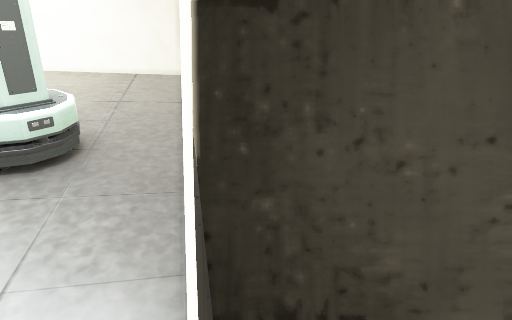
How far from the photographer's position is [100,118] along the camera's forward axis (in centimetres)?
202.1

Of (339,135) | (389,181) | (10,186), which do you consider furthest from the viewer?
(10,186)

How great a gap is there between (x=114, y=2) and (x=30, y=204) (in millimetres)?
2574

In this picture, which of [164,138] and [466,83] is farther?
[164,138]

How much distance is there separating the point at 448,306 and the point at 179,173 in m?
1.416

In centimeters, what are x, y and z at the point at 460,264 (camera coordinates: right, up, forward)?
(4.6, -2.4, 7.3)

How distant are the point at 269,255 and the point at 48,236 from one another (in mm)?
1021

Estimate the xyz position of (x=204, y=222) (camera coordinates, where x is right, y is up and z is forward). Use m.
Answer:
(-0.163, -0.198, 1.019)

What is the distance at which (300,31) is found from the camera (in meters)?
0.166

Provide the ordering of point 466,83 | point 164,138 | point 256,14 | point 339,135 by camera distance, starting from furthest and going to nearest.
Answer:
point 164,138, point 256,14, point 339,135, point 466,83

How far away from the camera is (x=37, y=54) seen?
1.327m

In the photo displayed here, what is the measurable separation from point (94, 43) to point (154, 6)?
69.3cm

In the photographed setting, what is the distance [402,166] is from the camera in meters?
0.091

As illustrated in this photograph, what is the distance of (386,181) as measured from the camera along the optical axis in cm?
9.9

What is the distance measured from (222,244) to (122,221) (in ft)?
2.260

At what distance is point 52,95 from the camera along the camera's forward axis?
1.535 metres

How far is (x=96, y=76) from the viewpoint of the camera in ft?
10.158

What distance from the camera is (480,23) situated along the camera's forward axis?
66 millimetres

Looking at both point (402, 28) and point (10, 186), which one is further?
point (10, 186)

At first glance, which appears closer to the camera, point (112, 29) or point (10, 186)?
point (10, 186)

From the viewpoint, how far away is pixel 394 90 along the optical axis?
9.4cm

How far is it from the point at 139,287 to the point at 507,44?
935mm

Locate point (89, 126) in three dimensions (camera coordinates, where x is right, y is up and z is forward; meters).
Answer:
(-0.975, 0.196, 1.882)
